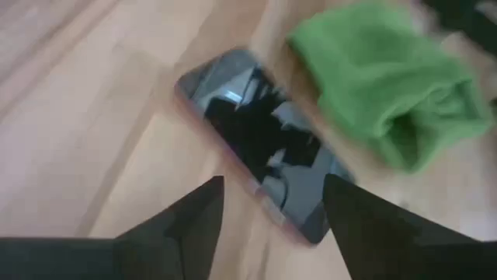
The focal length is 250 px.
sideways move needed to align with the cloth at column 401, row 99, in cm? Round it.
Something like 11 centimetres to the right.
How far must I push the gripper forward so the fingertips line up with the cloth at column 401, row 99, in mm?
Still 102 millimetres.
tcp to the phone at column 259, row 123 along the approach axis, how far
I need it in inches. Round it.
4 inches or so.
